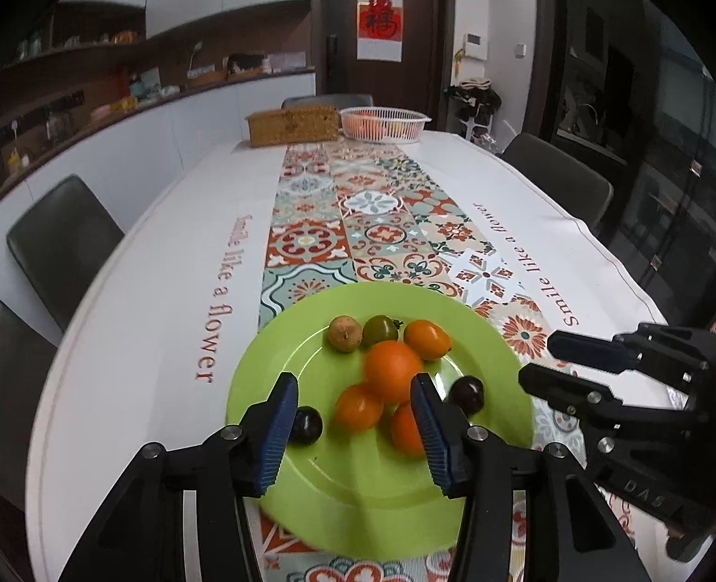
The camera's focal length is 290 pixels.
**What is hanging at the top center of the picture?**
It is a red and white paper hanging with a Chinese character on it.

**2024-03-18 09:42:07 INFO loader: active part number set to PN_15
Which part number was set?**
PN_15

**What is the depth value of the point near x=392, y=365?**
About 164 mm

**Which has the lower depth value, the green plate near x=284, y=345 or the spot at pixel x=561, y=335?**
The spot at pixel x=561, y=335

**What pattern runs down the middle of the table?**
A patchwork of colorful floral and geometric tile designs runs down the middle.

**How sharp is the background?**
Somewhat soft and grainy

